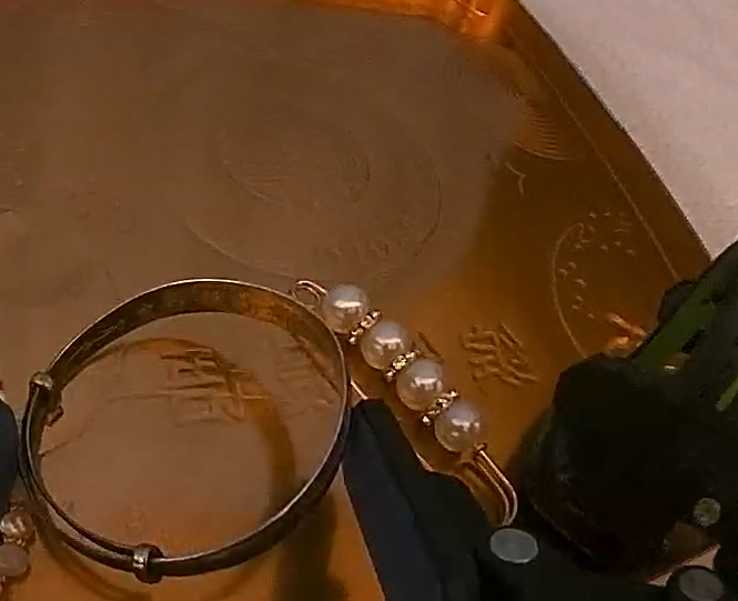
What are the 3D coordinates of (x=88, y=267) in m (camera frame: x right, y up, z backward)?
(-0.065, 0.007, -0.149)

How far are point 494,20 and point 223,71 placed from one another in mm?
138

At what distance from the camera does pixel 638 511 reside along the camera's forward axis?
0.13 meters

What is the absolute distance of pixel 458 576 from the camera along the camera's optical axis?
0.08 m

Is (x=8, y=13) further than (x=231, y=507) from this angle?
Yes

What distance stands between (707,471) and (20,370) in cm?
13.8

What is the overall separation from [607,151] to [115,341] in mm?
187

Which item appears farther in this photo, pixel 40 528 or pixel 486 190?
pixel 486 190

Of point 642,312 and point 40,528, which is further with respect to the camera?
point 642,312

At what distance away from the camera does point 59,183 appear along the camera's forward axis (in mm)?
161

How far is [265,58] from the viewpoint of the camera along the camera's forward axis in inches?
8.80

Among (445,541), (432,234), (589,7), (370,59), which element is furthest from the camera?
(589,7)

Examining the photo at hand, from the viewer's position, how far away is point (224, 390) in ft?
0.47

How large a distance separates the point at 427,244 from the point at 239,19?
0.12m

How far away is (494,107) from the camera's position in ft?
0.82

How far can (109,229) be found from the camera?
158mm

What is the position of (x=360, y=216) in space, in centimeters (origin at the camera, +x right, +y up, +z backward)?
(-0.2, 2.3, -19.0)

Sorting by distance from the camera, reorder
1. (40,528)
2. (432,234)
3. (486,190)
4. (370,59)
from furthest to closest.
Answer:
(370,59) > (486,190) > (432,234) > (40,528)

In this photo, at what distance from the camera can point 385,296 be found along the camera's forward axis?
0.574 ft

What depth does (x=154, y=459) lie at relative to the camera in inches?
5.04

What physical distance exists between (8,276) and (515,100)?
0.654 feet

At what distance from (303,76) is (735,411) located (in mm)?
173

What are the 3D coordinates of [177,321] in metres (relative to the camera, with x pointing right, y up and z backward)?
(-0.042, -0.005, -0.148)
